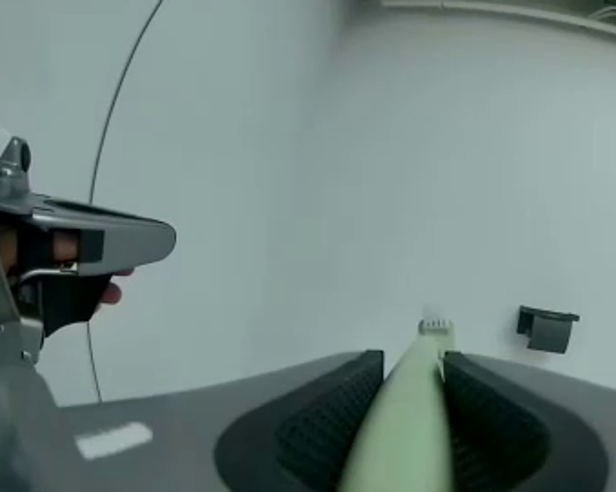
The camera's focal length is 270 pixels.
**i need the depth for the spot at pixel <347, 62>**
124.7 cm

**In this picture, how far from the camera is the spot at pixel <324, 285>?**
107.3 cm

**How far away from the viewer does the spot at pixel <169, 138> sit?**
77.3 cm

